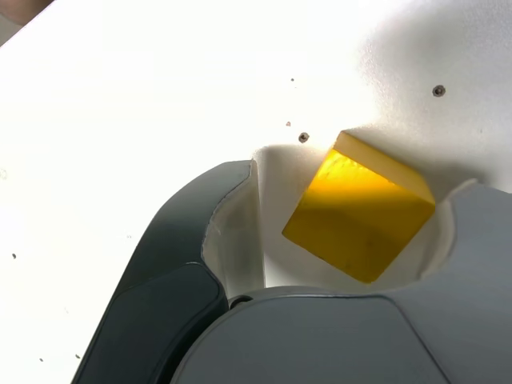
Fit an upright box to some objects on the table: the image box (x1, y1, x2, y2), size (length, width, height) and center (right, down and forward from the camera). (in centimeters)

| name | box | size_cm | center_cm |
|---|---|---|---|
| yellow cube | [282, 132, 435, 283] | [4.1, 4.0, 3.8] | [4.2, 0.4, 13.0] |

